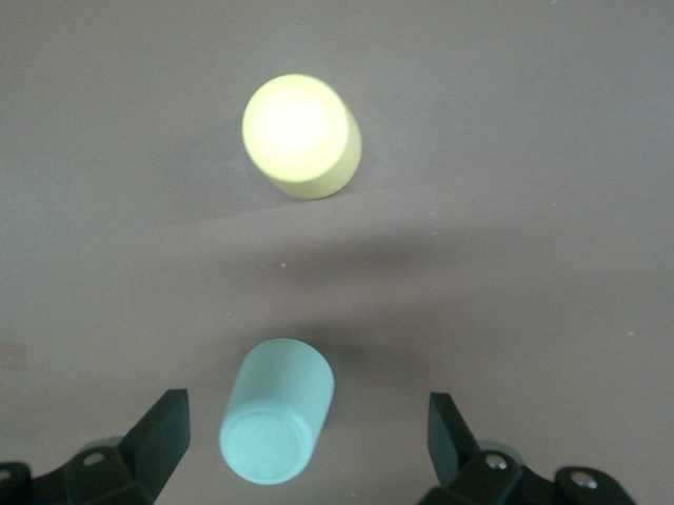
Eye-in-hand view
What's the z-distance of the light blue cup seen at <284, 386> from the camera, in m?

0.261

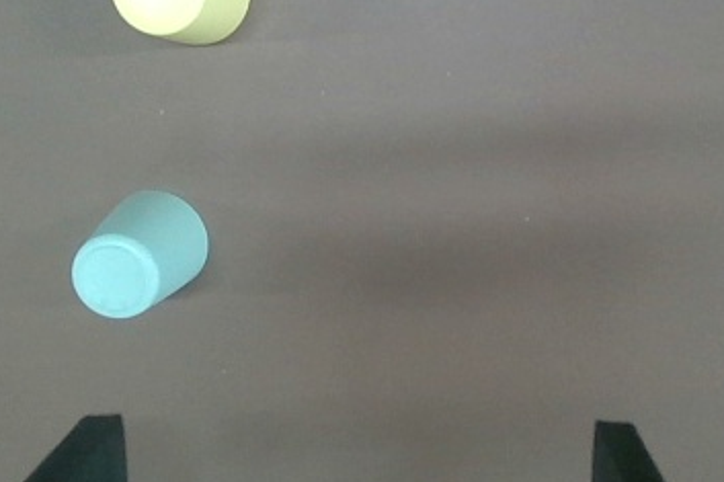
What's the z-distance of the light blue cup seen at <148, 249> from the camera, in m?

0.504

